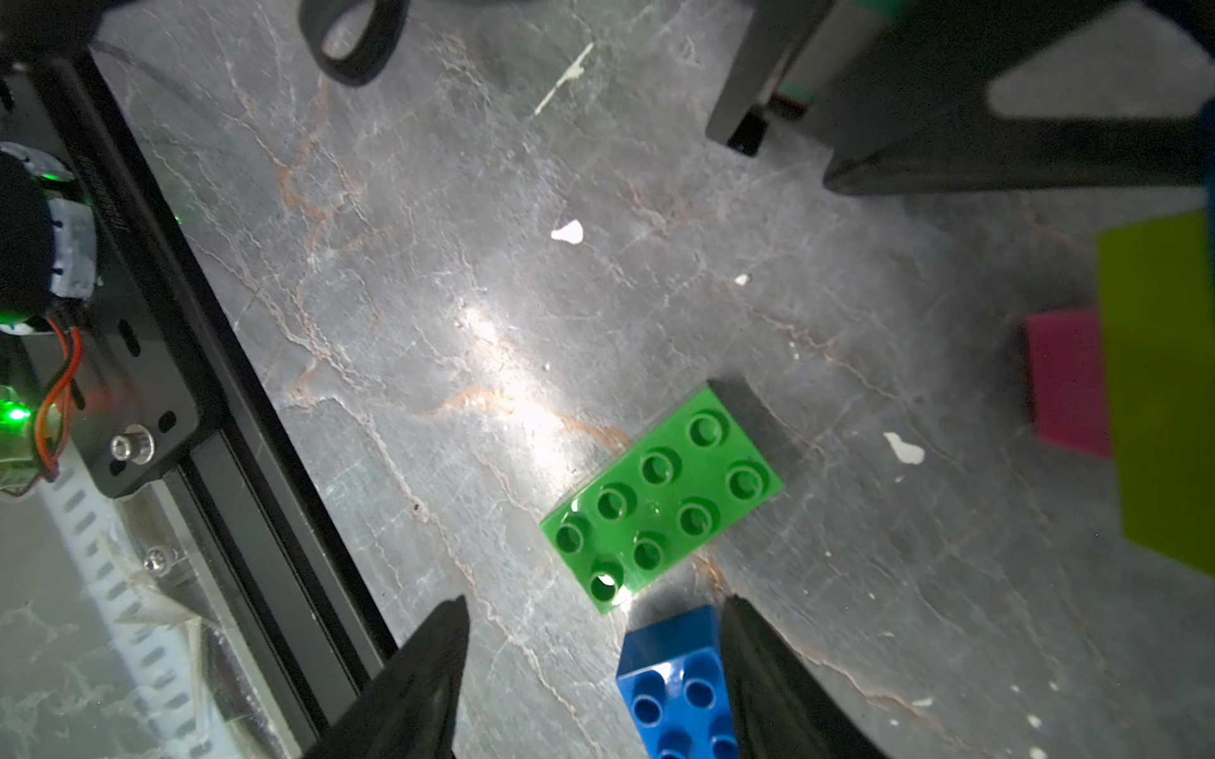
How much length does the green brick at 693,478 have (mm)? Roughly is fine. Spell it out. Answer: Sixty-three millimetres
Any idea how wide the green brick at 693,478 is (mm)? Roughly is fine. Spell it out. Answer: Thirty-one millimetres
